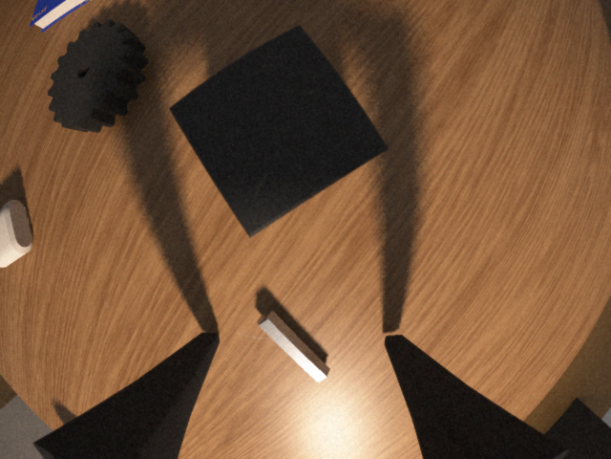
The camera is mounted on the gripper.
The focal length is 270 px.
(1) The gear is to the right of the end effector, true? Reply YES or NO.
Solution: NO
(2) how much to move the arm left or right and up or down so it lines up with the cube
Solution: Adjust 5 millimeters left and 75 millimeters up.
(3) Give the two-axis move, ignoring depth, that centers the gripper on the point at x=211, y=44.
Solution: I'd say 36 millimeters left and 120 millimeters up.
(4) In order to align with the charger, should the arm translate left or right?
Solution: Left, no doubt.
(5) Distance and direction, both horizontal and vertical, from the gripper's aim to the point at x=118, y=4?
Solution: 92 millimeters left and 160 millimeters up.
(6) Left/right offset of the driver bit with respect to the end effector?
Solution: Best guess: 3 millimeters left.
